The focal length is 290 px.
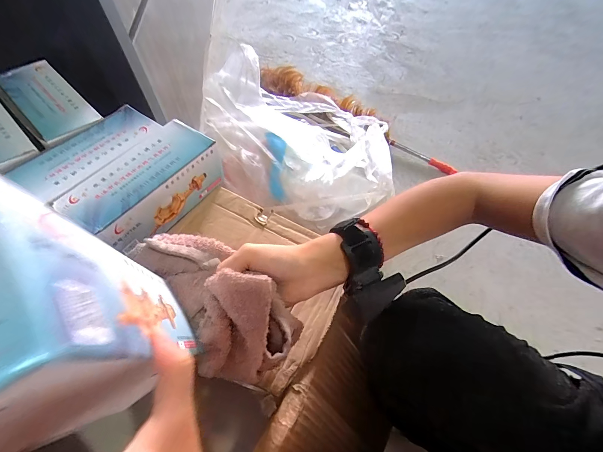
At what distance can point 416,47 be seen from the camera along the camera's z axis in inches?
46.67

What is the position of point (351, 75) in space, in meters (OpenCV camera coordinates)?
(0.195, -0.585, 1.132)

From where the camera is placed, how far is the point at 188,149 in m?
0.382

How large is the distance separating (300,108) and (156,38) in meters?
0.421

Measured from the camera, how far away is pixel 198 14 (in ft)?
3.193

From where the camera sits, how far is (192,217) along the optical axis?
16.28 inches

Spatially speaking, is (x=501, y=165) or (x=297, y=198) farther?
(x=501, y=165)

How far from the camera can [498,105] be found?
1.061 metres

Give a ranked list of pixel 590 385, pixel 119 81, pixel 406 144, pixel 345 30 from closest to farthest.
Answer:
pixel 590 385 → pixel 119 81 → pixel 406 144 → pixel 345 30

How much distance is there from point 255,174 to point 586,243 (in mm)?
591

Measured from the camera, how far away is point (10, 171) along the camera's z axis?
33.3 cm

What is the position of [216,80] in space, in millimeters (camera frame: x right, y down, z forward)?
(-227, -392, 780)

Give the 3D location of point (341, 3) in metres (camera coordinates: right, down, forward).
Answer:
(0.191, -1.059, 1.383)

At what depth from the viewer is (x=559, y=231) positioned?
0.230 m

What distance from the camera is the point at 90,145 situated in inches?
14.70

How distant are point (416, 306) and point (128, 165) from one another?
0.381 meters

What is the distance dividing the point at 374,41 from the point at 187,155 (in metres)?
1.213

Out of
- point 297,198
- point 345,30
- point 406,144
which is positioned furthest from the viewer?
point 345,30

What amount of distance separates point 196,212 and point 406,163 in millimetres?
703

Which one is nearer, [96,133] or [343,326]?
[343,326]

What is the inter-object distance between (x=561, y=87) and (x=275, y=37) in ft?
3.677

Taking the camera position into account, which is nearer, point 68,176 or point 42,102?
point 68,176

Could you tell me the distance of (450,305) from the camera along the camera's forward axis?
0.343 m
